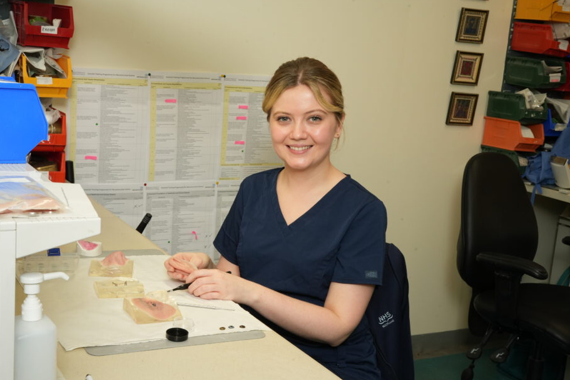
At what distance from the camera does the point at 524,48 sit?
3.14 m

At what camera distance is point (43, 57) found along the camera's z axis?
207 centimetres

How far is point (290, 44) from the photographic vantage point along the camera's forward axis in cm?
268

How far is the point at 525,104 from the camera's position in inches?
119

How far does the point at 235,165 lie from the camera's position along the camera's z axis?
106 inches

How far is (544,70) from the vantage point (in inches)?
120

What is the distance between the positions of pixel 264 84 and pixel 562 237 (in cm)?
182

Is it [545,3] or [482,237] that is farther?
[545,3]

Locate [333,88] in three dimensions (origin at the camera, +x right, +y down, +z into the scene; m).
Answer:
(0.13, -0.28, 1.65)

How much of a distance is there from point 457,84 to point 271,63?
1.05 m

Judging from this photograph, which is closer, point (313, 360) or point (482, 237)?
point (313, 360)

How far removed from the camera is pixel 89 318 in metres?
1.21

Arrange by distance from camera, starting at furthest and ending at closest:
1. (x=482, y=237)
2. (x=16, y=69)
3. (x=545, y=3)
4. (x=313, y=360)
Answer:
(x=545, y=3)
(x=482, y=237)
(x=16, y=69)
(x=313, y=360)

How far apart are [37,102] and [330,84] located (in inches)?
31.8

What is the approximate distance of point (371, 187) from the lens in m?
3.03

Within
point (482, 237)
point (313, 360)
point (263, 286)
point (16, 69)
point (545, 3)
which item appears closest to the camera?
point (313, 360)

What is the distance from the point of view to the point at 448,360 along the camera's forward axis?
3269 mm

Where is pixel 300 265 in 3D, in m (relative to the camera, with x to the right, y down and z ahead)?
(0.04, 0.20, 1.58)

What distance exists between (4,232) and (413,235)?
264 cm

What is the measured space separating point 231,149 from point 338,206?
1.12 m

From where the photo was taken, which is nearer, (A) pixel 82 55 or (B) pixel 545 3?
(A) pixel 82 55

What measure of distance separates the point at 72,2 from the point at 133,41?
0.87 feet

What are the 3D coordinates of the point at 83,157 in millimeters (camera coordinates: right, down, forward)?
(-781, -125, 2357)
